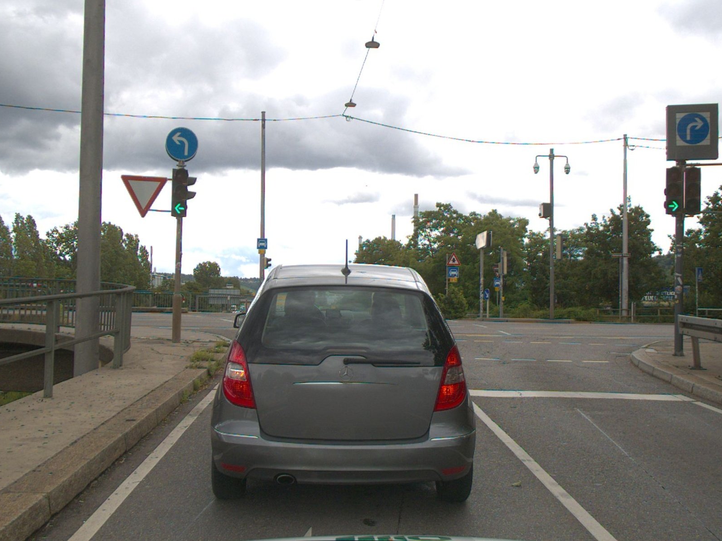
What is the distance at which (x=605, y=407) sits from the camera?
28.8 ft

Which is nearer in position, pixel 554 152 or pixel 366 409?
pixel 366 409

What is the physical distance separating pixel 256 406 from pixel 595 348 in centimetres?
1375

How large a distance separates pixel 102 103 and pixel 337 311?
212 inches

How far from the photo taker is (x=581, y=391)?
9.94m

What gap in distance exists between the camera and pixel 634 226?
48.1m

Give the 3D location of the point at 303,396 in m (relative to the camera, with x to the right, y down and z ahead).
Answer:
(-0.35, 0.72, 4.41)

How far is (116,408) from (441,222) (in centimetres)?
7023

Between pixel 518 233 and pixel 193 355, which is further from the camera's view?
pixel 518 233

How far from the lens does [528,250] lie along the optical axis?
53.1m

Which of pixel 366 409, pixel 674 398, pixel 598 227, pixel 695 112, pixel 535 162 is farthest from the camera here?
pixel 598 227

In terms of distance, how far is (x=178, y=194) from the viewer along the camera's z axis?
13.4 metres

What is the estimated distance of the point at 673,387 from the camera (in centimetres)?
1054

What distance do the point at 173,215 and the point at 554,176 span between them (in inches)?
728

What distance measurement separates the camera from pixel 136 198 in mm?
13355

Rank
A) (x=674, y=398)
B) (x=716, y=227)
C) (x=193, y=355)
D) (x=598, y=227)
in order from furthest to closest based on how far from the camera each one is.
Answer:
(x=598, y=227), (x=716, y=227), (x=193, y=355), (x=674, y=398)

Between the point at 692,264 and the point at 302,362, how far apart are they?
50.6m

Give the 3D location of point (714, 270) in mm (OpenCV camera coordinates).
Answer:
(24341, 8, 50404)

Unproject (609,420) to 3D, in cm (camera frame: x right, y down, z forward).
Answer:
(267, 154, 786)

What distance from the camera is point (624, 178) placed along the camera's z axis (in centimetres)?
4663

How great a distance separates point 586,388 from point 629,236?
40496mm

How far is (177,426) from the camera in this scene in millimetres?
7121

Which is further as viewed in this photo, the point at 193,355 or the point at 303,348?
the point at 193,355
